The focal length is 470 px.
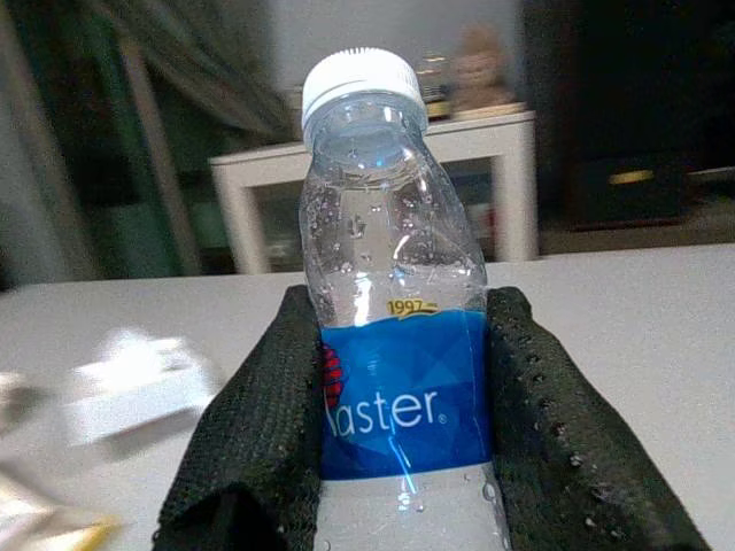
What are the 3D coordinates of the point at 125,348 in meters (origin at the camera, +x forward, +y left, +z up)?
(0.439, 0.229, -0.077)

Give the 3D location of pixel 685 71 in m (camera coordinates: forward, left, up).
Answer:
(0.860, -0.601, 0.369)

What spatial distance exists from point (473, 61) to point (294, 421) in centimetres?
124.1

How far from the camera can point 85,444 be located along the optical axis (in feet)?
1.213

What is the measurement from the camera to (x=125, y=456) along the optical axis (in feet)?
1.142

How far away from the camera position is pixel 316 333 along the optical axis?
0.082 meters

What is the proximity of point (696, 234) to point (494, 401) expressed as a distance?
3.445ft

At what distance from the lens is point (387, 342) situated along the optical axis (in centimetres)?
7.6

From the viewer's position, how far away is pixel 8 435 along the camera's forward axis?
0.402 m

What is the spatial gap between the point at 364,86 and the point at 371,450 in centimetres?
6.7

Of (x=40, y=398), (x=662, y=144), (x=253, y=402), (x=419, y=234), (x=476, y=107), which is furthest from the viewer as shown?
(x=476, y=107)

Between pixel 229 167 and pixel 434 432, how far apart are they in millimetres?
1129

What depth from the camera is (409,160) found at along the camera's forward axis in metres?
0.093

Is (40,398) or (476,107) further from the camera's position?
(476,107)

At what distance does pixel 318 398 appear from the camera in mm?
74

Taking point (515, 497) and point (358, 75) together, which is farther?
point (358, 75)

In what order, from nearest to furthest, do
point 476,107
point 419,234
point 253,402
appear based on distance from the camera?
1. point 253,402
2. point 419,234
3. point 476,107

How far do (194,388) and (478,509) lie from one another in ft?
1.136

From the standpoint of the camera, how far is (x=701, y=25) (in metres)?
0.836

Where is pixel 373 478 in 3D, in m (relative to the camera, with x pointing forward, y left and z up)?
(0.073, -0.001, -0.034)

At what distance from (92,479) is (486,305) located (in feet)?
1.168

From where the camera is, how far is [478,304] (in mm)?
85
